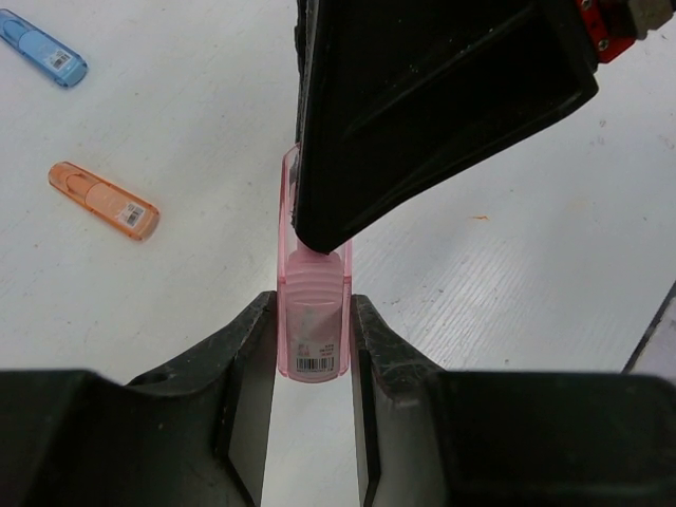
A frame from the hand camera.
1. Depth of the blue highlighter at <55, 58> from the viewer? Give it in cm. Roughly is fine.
31 cm
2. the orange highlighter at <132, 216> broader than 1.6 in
No
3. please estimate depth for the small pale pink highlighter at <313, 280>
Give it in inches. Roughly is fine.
5 in
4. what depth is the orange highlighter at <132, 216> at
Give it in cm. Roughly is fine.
29 cm
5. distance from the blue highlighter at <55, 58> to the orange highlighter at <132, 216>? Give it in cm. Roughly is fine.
14 cm
